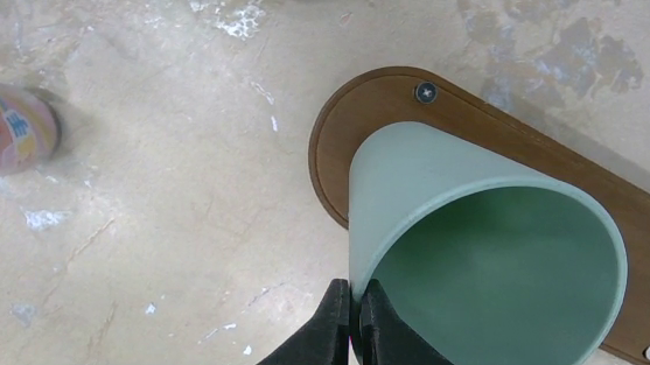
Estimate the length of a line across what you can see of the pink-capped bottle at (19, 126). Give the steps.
Physical span ≈ 4.5 cm
Opposite edges: (19, 88), (19, 170)
Span in pixels = 170 − 88 = 82 px
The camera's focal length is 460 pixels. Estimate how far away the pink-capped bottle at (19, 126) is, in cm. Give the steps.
Depth = focal length × physical span ÷ span in pixels = 460 × 4.5 ÷ 82 = 25.2 cm
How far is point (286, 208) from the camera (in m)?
0.293
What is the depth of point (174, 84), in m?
0.269
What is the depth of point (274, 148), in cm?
28.2
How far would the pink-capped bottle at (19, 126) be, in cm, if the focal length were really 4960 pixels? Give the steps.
Depth = focal length × physical span ÷ span in pixels = 4960 × 4.5 ÷ 82 = 272.2 cm
